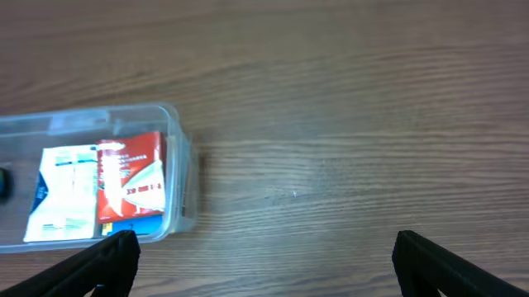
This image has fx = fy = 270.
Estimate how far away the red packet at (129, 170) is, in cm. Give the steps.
Physical size ≈ 8.3 cm
Opposite edges: (128, 138), (131, 217)
Size in pixels = √((131 - 128)² + (217 - 138)²) = 79 px
Depth = focal length × physical size / size in pixels = 270 × 8.3 / 79 = 28.4 cm
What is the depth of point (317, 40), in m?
0.391
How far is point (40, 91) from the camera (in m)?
0.409
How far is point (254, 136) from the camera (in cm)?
35.3
